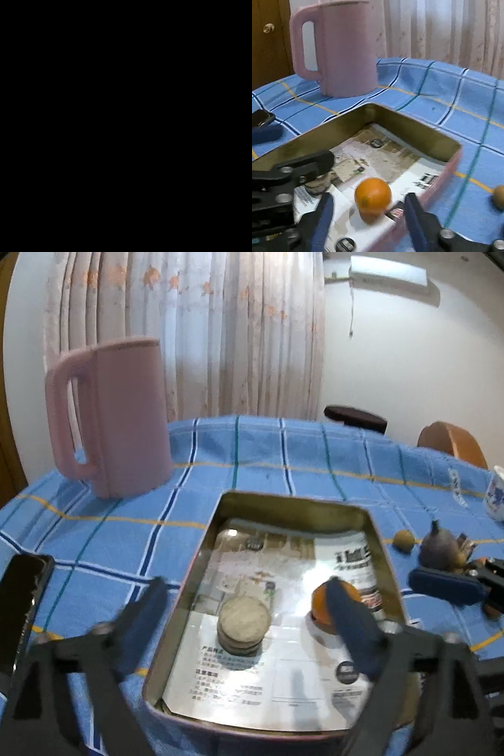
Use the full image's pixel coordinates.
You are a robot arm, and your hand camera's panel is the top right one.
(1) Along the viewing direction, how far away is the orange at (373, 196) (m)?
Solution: Estimated at 0.144m.
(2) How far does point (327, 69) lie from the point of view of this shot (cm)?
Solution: Somewhere near 37.7cm.
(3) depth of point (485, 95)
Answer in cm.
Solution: Its depth is about 32.4cm.
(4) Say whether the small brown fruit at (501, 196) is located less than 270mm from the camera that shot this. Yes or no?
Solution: Yes.
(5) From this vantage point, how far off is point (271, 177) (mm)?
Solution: The depth is 87mm.
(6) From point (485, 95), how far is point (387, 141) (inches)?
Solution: 8.9in
